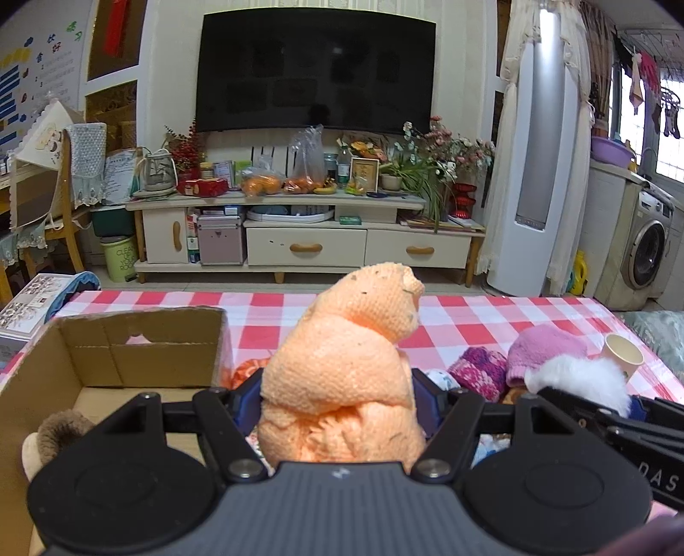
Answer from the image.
Checking the spot at pixel (288, 362) against the spot at pixel (496, 289), the farther from the camera turns out to be the spot at pixel (496, 289).
Measured from the camera, the spot at pixel (323, 273) is 1.37 m away.
From the viewpoint of this photo, the spot at pixel (396, 155) is 1.32 m away.
The distance from the camera to the spot at pixel (186, 160) is 1.19 m.
The distance between the lens and the spot at pixel (156, 264) is 1.22 m.
From the lens, the spot at pixel (303, 47) is about 1.04 m away.
From the spot at pixel (303, 47) to the spot at pixel (396, 155) it is 0.65 m.
Going straight from the spot at pixel (288, 362) to the spot at pixel (186, 160) covers 1.42 m.
